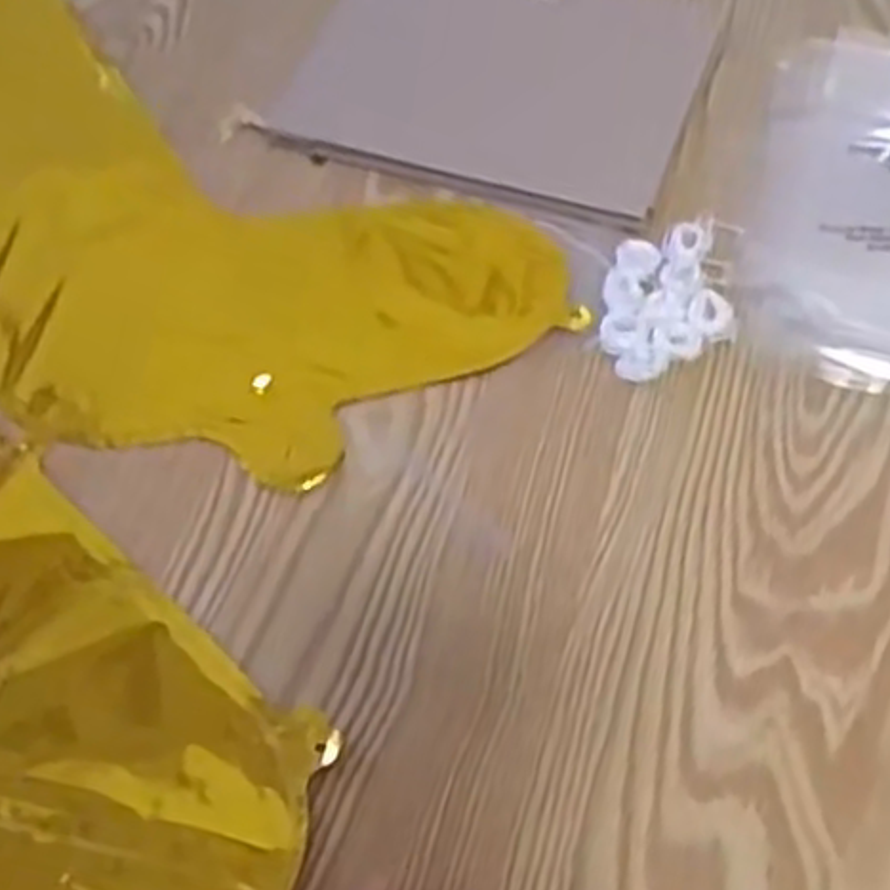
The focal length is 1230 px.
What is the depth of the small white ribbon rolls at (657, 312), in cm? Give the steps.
Edges: (665, 233), (665, 373)
Physical span: about 6.3 cm
Span in pixels = 373 - 233 = 140 px
Depth = focal length * physical span / span in pixels = 1230 * 6.3 / 140 = 55.4 cm
